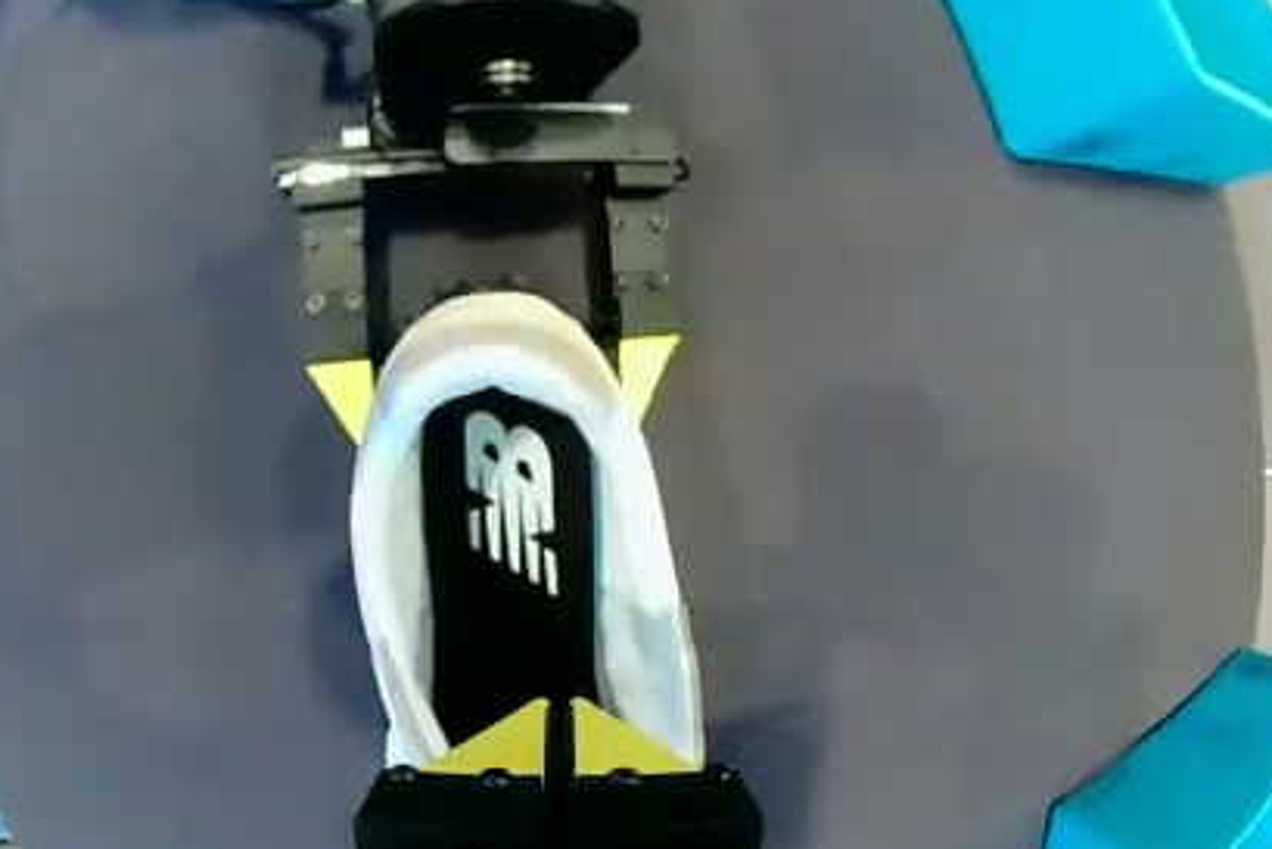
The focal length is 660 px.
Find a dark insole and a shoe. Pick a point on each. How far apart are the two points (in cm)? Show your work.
Dark insole: pixel (508, 474), depth ≈ 21.1 cm
Shoe: pixel (514, 576), depth ≈ 21.5 cm
Offset across the image ≈ 3.4 cm
Depth offset = 21.5 - 21.1 = 0.4 cm
Distance = sqrt(offset across the image^2 + depth offset^2) = sqrt(3.4^2 + 0.4^2) = 3.4 cm
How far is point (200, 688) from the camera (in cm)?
24.7
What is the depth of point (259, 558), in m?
0.247
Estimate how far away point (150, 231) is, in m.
0.233
